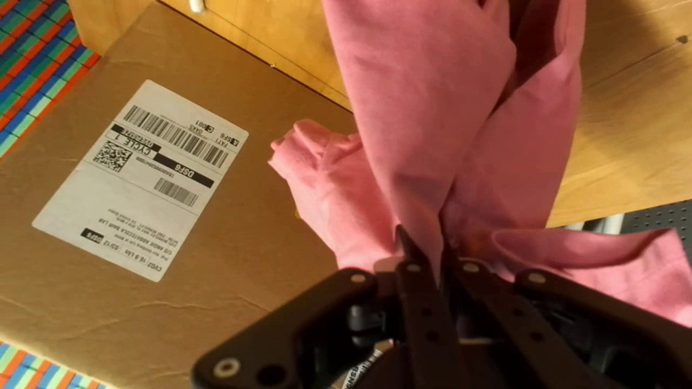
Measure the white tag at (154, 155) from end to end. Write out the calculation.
True size ≈ 15.2 cm
Endpoints: (94, 254), (188, 100)
Size in the image = √((188 - 94)² + (254 - 100)²) = 180 px
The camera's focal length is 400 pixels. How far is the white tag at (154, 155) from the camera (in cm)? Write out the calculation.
Depth = focal length · true size / size in the image = 400 · 15.2 / 180 = 33.8 cm
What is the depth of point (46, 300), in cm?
28.5
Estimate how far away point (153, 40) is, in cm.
37.5
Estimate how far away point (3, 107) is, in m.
0.705
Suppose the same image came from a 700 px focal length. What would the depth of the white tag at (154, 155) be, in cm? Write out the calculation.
Depth = focal length · true size / size in the image = 700 · 15.2 / 180 = 59.1 cm
